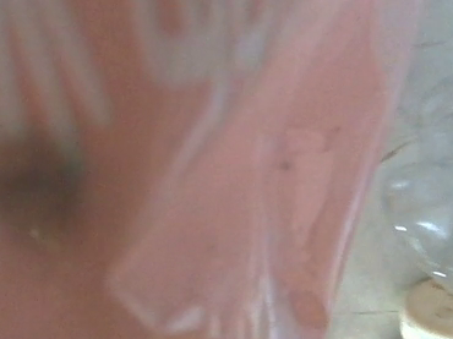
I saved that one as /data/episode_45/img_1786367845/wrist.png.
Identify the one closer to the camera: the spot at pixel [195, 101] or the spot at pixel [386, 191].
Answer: the spot at pixel [195, 101]
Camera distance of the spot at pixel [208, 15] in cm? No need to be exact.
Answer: 11 centimetres
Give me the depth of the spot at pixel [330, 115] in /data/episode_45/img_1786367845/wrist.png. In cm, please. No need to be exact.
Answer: 13 centimetres
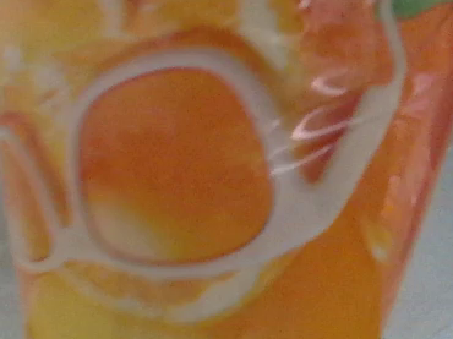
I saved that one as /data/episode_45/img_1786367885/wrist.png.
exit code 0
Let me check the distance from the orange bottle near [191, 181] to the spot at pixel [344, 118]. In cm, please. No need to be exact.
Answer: 2 centimetres
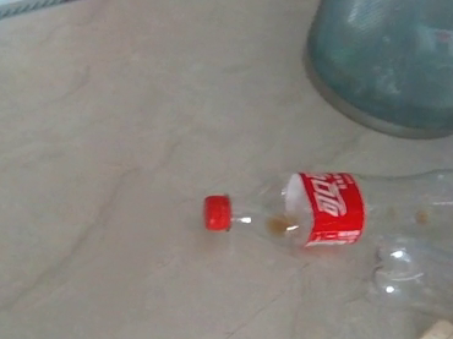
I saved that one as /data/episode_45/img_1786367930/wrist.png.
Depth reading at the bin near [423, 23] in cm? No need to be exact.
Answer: 46 centimetres
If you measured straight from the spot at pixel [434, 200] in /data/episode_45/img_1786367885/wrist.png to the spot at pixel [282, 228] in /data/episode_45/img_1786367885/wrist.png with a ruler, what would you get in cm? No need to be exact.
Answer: 7 centimetres
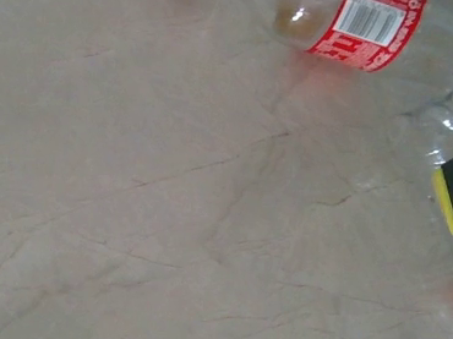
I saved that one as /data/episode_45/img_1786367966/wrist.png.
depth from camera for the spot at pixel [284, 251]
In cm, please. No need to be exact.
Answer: 29 centimetres
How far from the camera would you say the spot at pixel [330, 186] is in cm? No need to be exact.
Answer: 31 centimetres
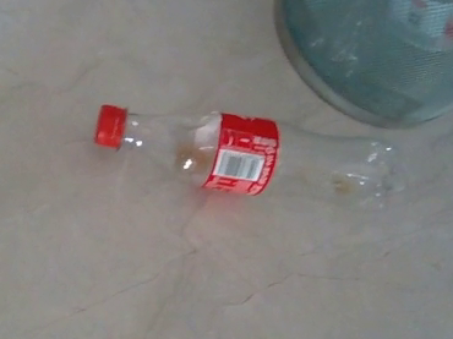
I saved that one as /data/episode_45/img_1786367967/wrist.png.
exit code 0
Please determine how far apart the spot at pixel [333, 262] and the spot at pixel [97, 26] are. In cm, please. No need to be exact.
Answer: 28 centimetres
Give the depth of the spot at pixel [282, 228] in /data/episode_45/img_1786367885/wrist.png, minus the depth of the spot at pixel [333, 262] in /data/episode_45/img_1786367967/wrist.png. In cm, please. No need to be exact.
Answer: -34 centimetres
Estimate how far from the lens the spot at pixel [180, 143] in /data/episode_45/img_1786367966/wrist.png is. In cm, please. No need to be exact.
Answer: 28 centimetres
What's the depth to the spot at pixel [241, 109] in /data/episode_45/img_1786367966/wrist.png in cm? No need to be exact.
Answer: 30 centimetres
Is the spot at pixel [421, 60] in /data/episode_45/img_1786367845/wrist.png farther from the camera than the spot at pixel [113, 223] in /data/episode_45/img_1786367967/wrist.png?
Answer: nope
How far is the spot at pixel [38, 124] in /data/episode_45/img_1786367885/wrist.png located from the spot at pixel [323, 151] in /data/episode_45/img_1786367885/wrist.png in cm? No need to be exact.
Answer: 4 centimetres
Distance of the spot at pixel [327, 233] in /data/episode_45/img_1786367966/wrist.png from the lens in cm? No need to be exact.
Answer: 30 centimetres
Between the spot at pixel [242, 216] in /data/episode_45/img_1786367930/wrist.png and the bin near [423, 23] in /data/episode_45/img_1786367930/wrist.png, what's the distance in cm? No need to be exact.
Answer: 23 centimetres
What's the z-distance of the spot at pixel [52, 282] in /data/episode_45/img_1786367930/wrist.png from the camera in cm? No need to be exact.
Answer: 38 centimetres
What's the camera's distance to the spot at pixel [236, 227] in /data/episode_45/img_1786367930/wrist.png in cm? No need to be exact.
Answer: 45 centimetres
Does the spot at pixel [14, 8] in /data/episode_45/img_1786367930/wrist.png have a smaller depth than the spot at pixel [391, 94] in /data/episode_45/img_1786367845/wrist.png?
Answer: nope
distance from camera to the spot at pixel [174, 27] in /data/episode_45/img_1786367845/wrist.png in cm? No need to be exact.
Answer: 11 centimetres
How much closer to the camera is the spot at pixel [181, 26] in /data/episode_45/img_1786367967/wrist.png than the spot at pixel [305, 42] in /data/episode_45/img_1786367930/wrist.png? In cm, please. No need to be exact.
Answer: 17 centimetres
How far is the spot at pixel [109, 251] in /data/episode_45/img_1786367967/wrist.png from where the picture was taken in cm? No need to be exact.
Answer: 34 centimetres
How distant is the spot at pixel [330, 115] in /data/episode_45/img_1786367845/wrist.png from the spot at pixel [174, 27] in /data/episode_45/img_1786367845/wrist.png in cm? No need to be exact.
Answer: 5 centimetres
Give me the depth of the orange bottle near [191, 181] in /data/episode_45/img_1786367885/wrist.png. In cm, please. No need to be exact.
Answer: 6 centimetres
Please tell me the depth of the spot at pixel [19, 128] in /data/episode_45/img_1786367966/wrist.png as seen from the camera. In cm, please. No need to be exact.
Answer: 25 centimetres
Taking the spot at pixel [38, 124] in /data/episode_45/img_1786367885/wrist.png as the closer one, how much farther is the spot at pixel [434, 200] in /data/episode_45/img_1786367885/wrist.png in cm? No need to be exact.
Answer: 5 centimetres
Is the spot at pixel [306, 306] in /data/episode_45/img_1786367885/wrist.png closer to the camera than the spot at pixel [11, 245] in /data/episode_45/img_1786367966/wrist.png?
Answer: yep
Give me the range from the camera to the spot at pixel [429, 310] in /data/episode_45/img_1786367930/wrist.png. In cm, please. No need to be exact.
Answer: 43 centimetres
